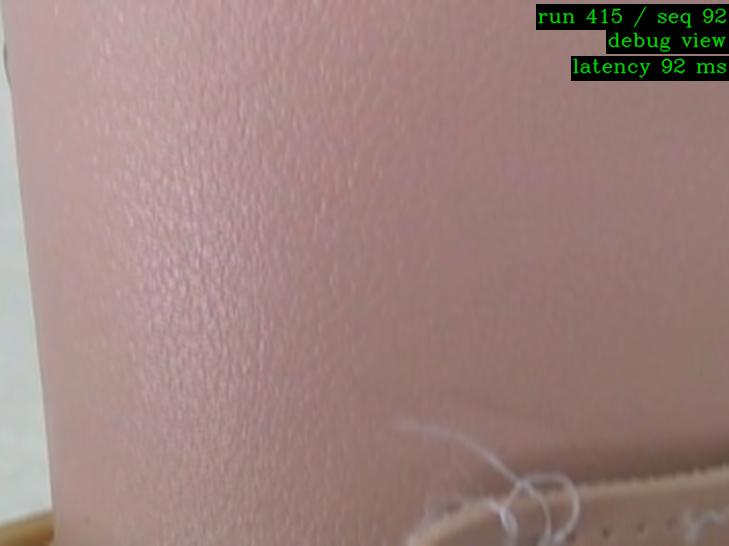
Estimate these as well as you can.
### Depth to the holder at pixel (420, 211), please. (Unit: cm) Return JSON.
{"value_cm": 5.9}

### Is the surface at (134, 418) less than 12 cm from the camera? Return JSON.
{"value": true}

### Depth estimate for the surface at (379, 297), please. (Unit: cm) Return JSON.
{"value_cm": 5.9}

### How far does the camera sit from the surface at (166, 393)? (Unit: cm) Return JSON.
{"value_cm": 6.2}

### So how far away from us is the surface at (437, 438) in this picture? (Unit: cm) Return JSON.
{"value_cm": 6.1}

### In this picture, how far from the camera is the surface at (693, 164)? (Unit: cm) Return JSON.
{"value_cm": 6.0}

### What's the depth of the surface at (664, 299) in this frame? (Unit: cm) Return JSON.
{"value_cm": 6.1}

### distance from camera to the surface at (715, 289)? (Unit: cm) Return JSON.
{"value_cm": 6.2}

